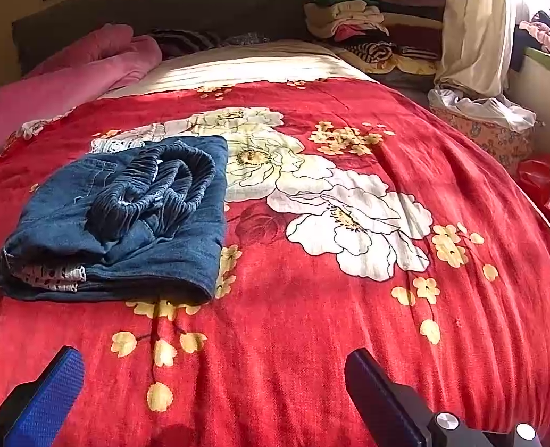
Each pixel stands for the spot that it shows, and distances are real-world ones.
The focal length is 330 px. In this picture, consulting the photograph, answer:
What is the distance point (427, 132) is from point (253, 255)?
32.7 cm

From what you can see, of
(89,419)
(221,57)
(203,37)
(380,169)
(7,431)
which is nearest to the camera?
(7,431)

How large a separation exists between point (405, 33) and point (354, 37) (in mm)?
296

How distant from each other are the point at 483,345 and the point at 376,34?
5.600 feet

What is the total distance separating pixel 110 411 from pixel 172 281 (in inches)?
3.64

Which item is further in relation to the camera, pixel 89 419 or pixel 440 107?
pixel 440 107

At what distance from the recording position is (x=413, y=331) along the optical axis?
0.187 metres

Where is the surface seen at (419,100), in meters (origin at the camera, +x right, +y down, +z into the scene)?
(0.760, -0.635, 1.477)

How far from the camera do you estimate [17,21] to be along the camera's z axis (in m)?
1.522

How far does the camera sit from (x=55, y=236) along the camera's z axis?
0.182 m

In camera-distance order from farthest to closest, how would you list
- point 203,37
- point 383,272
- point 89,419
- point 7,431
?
point 203,37 > point 383,272 > point 89,419 > point 7,431

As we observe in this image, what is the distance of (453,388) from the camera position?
16.0cm

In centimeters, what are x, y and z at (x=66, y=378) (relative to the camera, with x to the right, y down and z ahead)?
(-6.8, 5.1, 8.3)

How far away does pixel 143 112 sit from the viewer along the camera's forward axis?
1.888 ft

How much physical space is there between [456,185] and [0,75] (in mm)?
3033

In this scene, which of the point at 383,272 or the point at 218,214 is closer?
the point at 383,272

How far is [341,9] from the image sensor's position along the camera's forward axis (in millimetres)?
1457

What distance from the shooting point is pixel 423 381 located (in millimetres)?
162

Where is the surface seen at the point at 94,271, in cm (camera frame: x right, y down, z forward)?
(-12.6, 3.2, 20.3)

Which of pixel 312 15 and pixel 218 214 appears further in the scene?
pixel 312 15

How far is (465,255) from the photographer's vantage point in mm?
236

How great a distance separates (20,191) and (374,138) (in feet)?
1.595

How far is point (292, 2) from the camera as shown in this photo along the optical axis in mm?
1758
